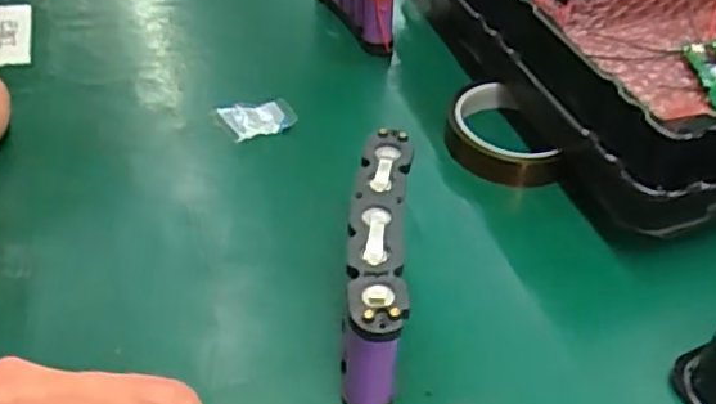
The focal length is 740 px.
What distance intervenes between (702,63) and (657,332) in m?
0.197

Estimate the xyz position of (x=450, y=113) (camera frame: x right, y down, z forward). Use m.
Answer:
(0.062, -0.059, 0.494)

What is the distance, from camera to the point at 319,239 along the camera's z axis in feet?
1.372

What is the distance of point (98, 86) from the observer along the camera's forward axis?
0.529m

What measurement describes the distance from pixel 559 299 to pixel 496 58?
0.638ft

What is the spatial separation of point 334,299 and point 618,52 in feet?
0.870

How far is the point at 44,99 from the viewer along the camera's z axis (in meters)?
0.518

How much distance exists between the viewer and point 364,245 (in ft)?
1.074

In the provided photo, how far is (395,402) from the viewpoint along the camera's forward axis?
13.68 inches

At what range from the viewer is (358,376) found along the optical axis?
35.5 centimetres

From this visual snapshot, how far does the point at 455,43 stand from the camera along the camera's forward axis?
589 millimetres

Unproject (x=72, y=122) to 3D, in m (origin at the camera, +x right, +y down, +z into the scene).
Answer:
(-0.182, -0.052, 0.510)

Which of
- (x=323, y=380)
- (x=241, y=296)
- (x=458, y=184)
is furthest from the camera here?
(x=458, y=184)

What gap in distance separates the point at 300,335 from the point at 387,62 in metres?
0.263

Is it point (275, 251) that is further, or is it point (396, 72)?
point (396, 72)

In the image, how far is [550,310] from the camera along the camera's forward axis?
1.318 ft

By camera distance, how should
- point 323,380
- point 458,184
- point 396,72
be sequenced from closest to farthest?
point 323,380 → point 458,184 → point 396,72

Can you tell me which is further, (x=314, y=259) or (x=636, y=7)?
(x=636, y=7)

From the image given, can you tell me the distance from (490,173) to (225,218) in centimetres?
16.8

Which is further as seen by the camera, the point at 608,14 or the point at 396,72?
the point at 396,72

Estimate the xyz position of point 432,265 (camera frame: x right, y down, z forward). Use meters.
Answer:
(0.042, 0.036, 0.419)

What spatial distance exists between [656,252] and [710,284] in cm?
3.5

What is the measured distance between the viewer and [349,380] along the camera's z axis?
0.356 metres
